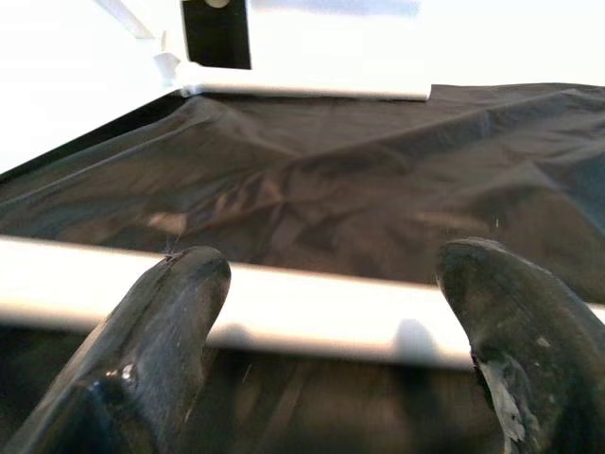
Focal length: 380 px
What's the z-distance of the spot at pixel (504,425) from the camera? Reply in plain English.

Relative to the camera, the spot at pixel (504,425) sits at a depth of 0.075 m.

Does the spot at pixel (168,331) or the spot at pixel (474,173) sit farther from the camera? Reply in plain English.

Seen from the camera, of the spot at pixel (168,331) and the spot at pixel (474,173) the further one is the spot at pixel (474,173).

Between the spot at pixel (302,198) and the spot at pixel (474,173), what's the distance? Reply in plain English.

The Euclidean distance from the spot at pixel (302,198) to the spot at pixel (474,173) measures 0.147 m.

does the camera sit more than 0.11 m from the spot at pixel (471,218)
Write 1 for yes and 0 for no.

1

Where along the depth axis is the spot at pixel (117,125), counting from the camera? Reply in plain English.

The distance between the lens and the spot at pixel (117,125) is 0.448 m.

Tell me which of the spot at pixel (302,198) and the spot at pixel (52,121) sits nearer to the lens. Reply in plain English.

Comparing the spot at pixel (302,198) and the spot at pixel (52,121), the smaller distance from the camera belongs to the spot at pixel (302,198).

